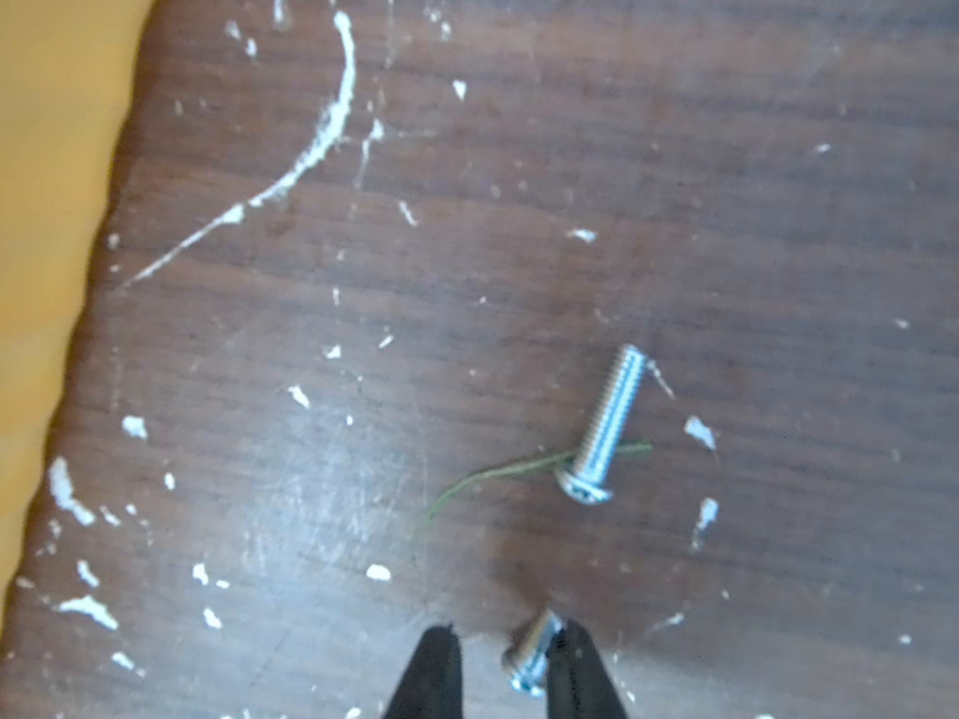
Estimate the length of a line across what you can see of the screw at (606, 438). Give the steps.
Physical size ≈ 2.3 cm
Edges: (575, 500), (648, 359)
Size in the image = √((648 − 575)² + (500 − 359)²) = 159 px
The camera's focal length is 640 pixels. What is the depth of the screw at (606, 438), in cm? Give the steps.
Depth = focal length × physical size ÷ size in the image = 640 × 2.3 ÷ 159 = 9.3 cm
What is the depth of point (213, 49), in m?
0.099
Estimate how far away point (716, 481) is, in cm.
10.3
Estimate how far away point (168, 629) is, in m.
0.118
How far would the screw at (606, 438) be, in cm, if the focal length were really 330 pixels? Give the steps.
Depth = focal length × physical size ÷ size in the image = 330 × 2.3 ÷ 159 = 4.8 cm
